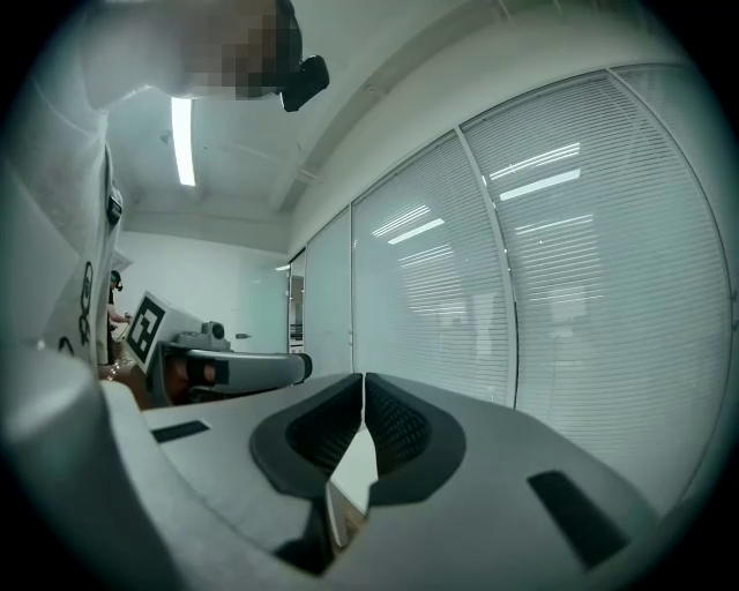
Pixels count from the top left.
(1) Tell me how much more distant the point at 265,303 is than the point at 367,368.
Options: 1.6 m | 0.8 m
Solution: 1.6 m
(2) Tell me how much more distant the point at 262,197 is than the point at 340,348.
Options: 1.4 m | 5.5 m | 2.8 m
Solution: 1.4 m
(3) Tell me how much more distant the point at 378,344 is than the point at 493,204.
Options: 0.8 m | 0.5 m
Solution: 0.5 m
